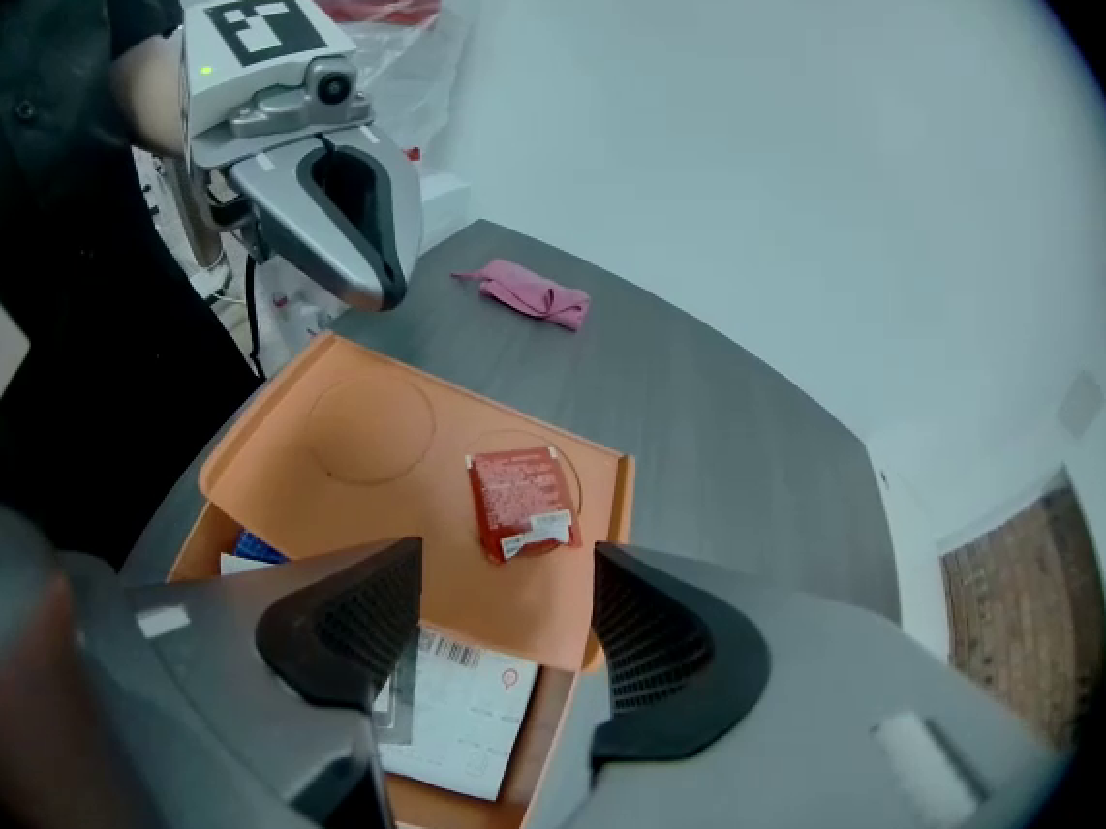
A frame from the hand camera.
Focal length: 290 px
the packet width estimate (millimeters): 55
